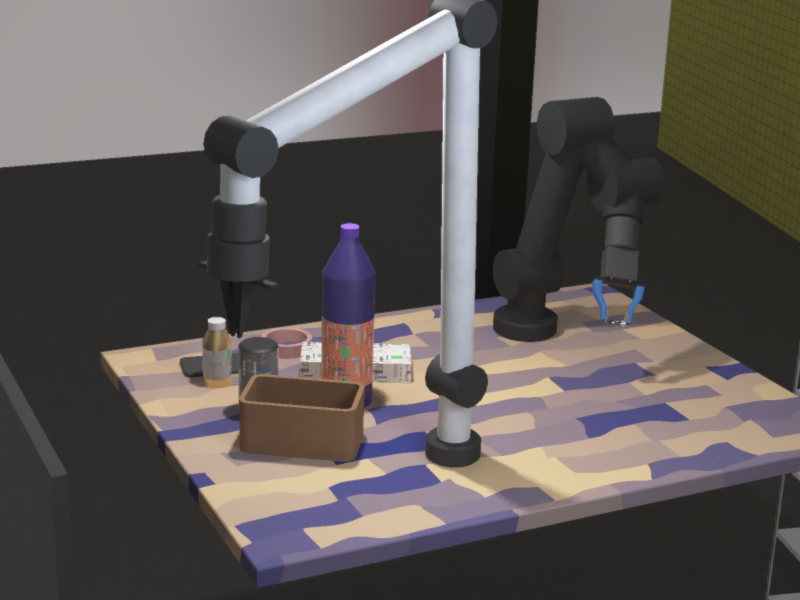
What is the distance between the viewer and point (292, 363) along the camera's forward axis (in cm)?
265.9

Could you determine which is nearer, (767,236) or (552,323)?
(552,323)

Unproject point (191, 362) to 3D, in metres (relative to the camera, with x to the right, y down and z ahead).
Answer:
(-0.372, 0.112, 2.628)

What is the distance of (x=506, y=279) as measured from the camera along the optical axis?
2782 millimetres

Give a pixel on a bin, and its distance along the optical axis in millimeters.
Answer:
(301, 422), 2285 millimeters

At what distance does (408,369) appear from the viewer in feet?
8.481

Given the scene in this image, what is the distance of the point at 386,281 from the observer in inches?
214.02

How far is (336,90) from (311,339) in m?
0.851

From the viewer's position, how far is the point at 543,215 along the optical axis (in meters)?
2.682

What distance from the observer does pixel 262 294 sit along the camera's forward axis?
5266mm

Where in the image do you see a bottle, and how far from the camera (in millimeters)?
[348,313], 2416 millimeters

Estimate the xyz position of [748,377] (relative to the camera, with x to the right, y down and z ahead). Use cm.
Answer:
(63.1, 14.0, 266.5)

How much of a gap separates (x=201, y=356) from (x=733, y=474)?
961 mm

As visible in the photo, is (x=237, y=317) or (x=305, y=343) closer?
(x=237, y=317)

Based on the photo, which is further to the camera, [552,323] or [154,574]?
[154,574]

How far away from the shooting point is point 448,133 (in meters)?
2.118

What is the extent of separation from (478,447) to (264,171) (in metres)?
0.649

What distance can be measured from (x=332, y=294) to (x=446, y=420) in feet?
0.976

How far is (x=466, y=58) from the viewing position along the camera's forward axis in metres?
2.070
